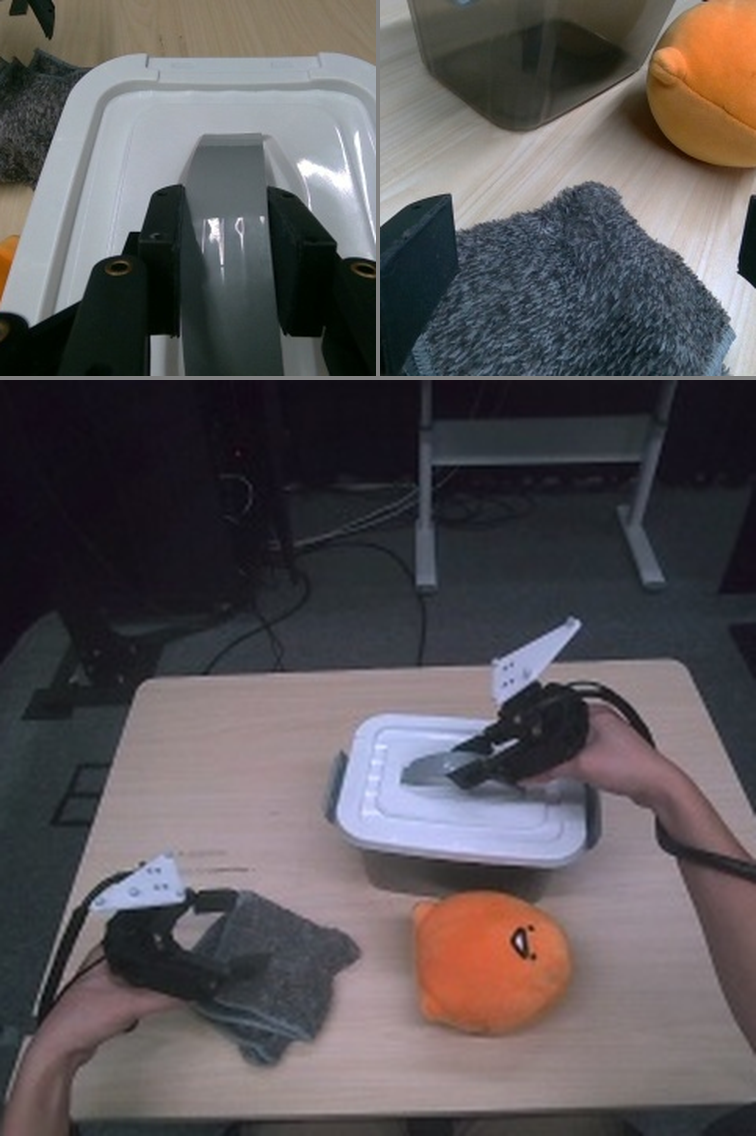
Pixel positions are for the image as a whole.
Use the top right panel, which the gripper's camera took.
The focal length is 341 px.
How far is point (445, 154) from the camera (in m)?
0.230
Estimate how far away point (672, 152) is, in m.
0.275
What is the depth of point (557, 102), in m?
0.255
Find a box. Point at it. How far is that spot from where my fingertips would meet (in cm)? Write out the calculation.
Where the fingertips would meet: at (596, 210), depth ≈ 11.4 cm
Box: at (539, 53), depth ≈ 19.8 cm
Forward = object depth − fingertip depth = 19.8 − 11.4 = 8.4 cm
Right of the fingertips ≈ -2.7 cm
Down from the fingertips ≈ -8.6 cm
Straight-line distance = √(forward² + right² + down²) = √(8.4² + (-2.7)² + (-8.6)²) = 12.3 cm
